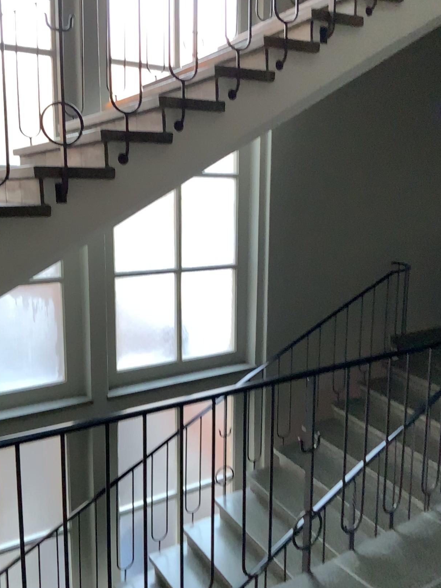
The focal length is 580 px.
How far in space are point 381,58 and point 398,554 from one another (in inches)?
106

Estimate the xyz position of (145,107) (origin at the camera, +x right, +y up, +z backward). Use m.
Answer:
(-0.36, 0.90, -2.76)

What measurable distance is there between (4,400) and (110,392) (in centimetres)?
86

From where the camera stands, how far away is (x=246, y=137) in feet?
9.74

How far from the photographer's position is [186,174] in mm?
2858

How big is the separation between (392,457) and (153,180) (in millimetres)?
2695

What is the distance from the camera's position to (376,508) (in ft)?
13.2

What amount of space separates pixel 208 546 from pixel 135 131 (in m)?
3.46

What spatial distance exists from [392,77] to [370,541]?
9.47 feet

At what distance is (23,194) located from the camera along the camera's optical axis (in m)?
2.44

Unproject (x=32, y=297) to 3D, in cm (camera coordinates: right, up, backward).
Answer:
(-145, -2, -449)

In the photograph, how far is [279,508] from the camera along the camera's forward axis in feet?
15.7

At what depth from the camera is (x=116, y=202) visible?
2667mm

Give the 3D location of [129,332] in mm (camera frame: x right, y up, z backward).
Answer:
(-785, -331, -5019)

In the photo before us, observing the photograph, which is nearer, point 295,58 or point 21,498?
point 295,58

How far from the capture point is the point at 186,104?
9.14 feet

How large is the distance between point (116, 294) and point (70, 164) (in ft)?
7.00

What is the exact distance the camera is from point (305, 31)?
9.78 feet

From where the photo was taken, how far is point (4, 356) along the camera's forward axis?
4.41 metres

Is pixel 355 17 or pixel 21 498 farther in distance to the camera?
pixel 21 498
